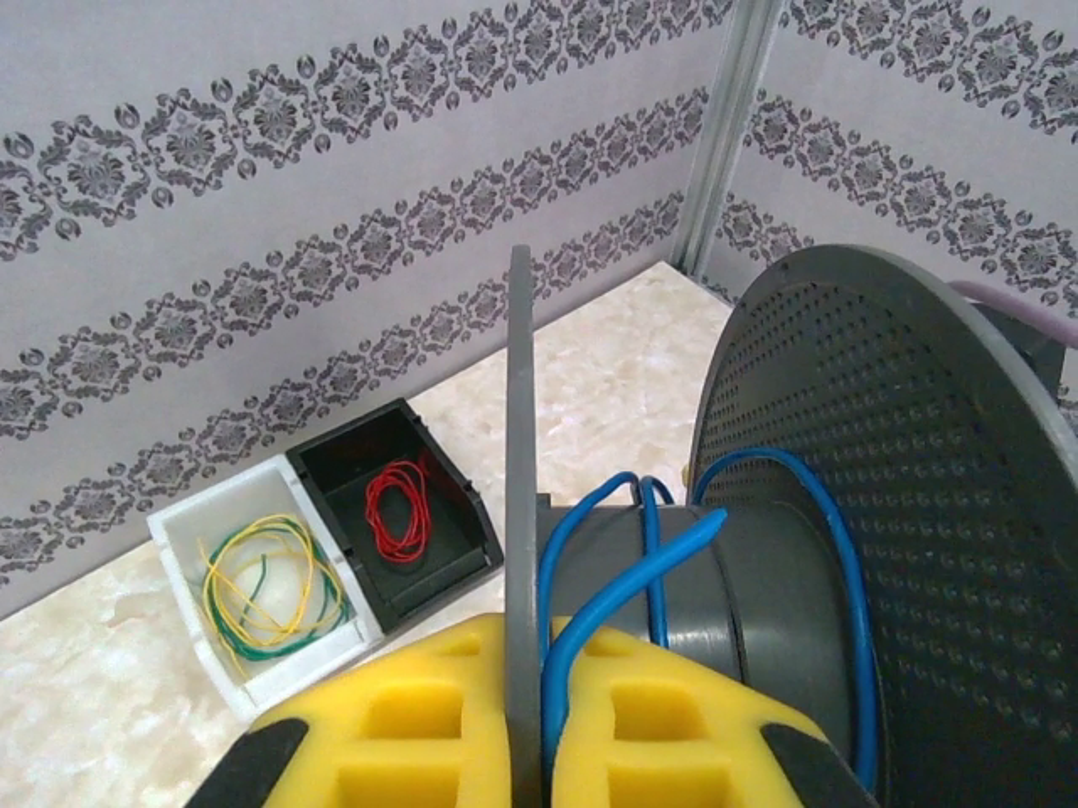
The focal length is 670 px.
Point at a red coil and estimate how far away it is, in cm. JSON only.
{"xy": [398, 475], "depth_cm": 66.1}
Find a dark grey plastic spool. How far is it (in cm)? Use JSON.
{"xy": [851, 362], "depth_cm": 12.8}
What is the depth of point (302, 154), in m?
0.49
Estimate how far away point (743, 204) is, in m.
0.83
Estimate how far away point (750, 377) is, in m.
0.18
